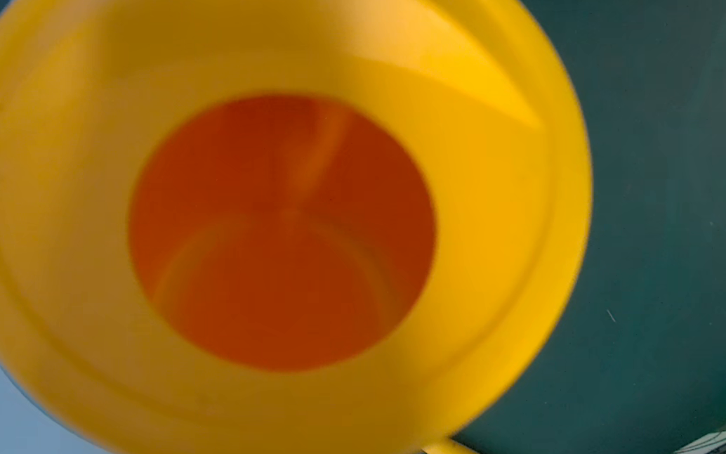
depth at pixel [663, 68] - 25.0 centimetres
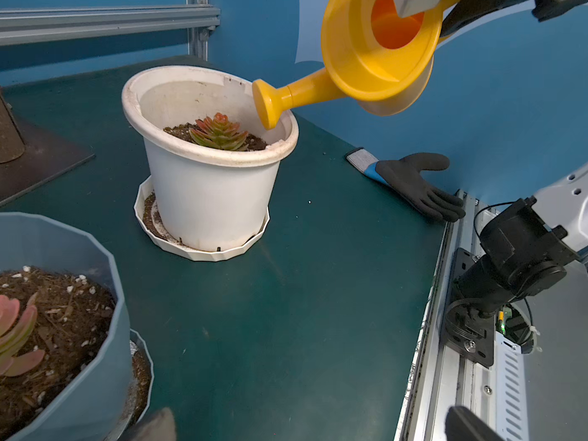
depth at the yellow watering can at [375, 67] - 23.1 centimetres
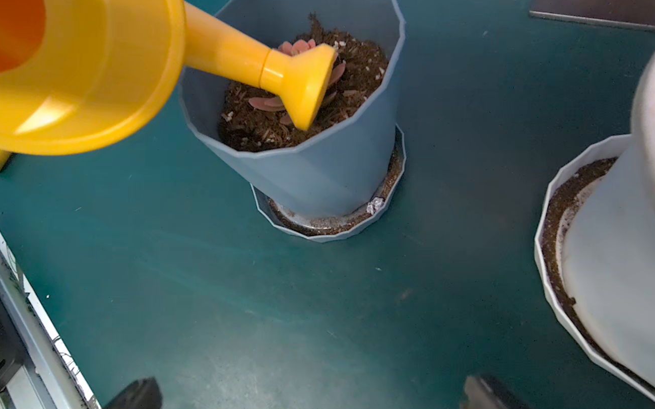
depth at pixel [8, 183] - 40.8 centimetres
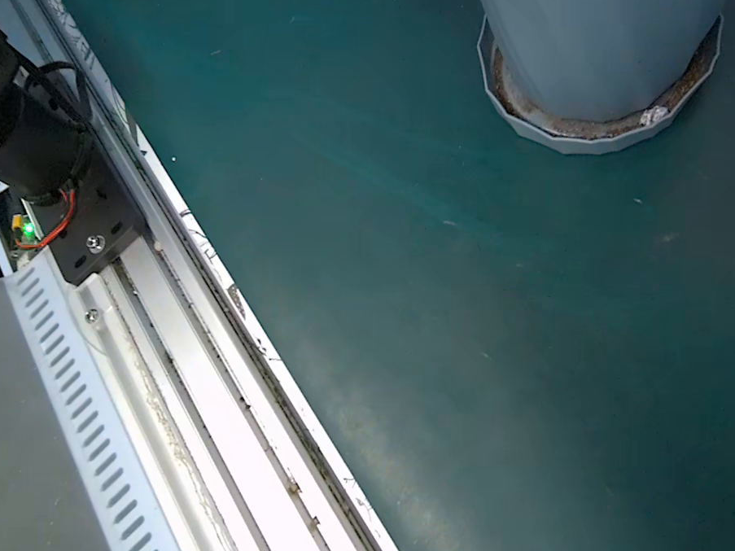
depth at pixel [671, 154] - 30.9 centimetres
